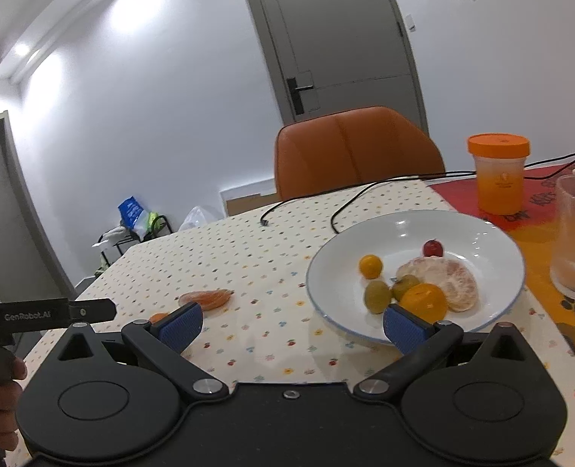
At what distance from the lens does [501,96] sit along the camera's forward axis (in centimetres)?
73.3

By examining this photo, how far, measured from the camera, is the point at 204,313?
0.323 meters

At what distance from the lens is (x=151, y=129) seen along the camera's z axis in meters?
1.737

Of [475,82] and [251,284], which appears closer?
[251,284]

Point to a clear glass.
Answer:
(571, 233)

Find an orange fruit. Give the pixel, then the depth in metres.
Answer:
[422, 301], 0.194 metres

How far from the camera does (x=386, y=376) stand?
60 millimetres

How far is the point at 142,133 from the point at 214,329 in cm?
192.6

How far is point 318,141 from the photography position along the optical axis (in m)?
0.709

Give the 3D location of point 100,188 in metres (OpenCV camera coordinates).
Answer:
(-1.537, -0.378, 1.951)

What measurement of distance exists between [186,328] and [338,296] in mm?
179

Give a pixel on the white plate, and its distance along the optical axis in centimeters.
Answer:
(484, 233), 24.9 centimeters

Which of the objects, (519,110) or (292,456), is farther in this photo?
(519,110)

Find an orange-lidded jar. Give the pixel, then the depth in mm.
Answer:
(498, 173), 310 mm

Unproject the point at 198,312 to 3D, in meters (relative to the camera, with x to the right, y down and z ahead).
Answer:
(-0.040, 0.035, 0.120)

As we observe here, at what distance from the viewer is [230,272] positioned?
397 mm

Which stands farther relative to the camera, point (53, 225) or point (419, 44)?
point (53, 225)

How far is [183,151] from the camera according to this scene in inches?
70.38

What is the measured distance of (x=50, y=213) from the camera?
210.0 cm

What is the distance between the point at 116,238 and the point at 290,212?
1.892m

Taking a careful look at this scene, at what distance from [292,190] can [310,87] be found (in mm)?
1212
